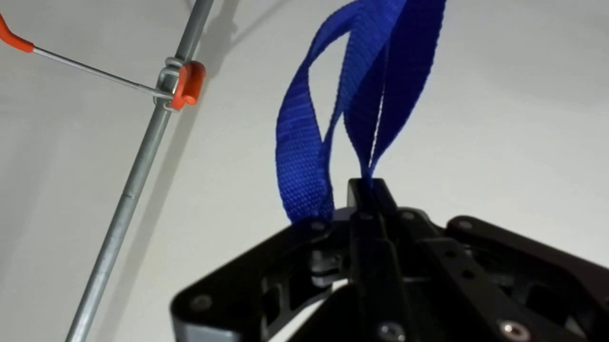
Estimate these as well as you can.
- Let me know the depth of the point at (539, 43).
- Around 81.4 cm.
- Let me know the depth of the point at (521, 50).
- Around 80.9 cm.
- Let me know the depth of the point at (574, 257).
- Around 10.3 cm.
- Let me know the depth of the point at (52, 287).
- Around 69.9 cm.
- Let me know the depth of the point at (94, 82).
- Around 75.6 cm.
